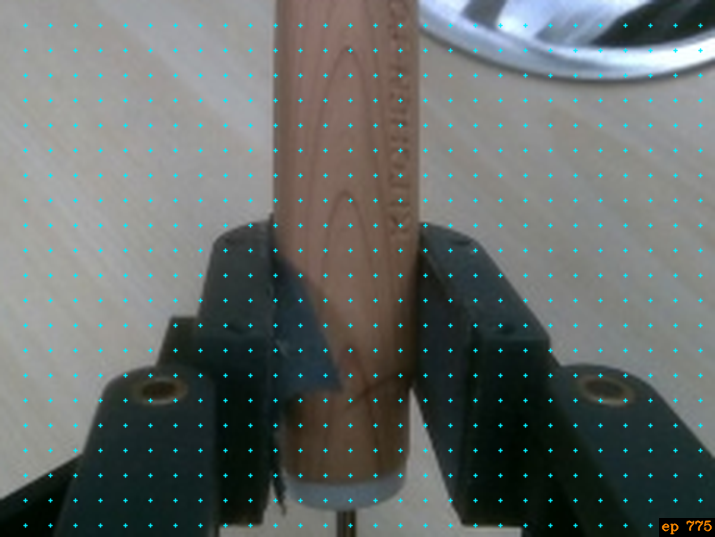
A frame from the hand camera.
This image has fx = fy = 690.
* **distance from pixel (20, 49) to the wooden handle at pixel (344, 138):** 15.3 centimetres
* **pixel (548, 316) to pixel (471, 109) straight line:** 6.0 centimetres
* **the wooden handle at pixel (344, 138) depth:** 8.9 centimetres
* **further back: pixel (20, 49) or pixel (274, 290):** Pixel (20, 49)
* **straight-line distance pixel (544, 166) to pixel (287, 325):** 11.7 centimetres
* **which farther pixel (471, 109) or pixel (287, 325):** Pixel (471, 109)
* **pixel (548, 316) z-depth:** 17.1 centimetres
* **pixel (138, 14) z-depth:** 20.1 centimetres
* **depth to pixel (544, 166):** 18.6 centimetres
